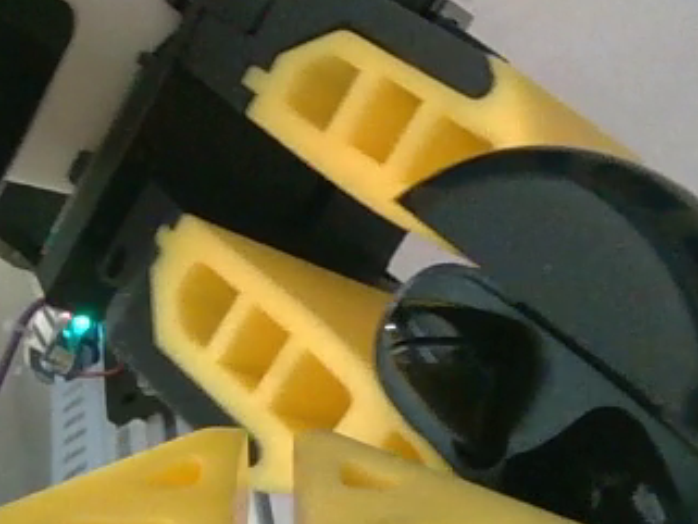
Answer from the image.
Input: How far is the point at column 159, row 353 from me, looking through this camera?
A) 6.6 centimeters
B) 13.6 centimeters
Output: B
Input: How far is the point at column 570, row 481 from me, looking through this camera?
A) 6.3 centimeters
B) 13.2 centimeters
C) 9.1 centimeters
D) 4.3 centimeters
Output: C
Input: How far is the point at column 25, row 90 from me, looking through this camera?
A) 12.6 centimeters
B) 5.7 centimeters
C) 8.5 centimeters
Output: A
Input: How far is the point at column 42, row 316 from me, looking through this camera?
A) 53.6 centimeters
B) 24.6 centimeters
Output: A
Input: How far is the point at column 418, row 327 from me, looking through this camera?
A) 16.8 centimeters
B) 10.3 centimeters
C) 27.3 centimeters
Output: B
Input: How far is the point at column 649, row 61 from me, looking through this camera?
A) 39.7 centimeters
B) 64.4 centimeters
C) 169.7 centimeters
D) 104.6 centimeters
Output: A
